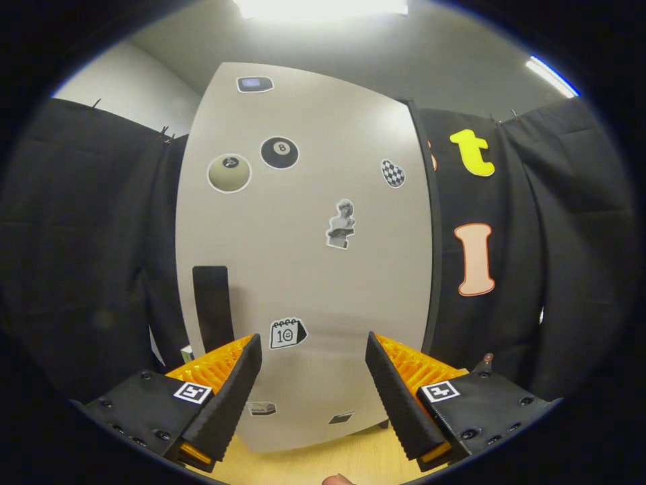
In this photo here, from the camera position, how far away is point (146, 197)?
814 mm

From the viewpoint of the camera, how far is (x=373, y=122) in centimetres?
29.0

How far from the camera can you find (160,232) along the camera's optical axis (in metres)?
0.83

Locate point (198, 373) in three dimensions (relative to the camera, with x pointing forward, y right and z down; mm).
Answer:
(79, -62, 75)

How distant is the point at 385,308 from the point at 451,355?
766 mm

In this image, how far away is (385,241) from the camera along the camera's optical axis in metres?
0.28

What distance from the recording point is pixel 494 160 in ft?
2.43

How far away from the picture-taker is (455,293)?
74.1 cm

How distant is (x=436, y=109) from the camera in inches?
33.13

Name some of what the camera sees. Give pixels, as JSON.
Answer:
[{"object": "light wooden floor", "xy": [346, 459]}, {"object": "dark vertical handle strip", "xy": [212, 306]}]

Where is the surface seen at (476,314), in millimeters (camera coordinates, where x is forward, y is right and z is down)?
(700, 636, 328)

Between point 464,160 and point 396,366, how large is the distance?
1.05 meters

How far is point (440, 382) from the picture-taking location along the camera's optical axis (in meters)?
0.07

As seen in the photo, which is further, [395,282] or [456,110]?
[456,110]

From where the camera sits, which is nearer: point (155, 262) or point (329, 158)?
point (329, 158)

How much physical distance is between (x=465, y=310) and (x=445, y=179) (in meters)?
0.63

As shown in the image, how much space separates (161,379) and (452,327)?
3.114 ft
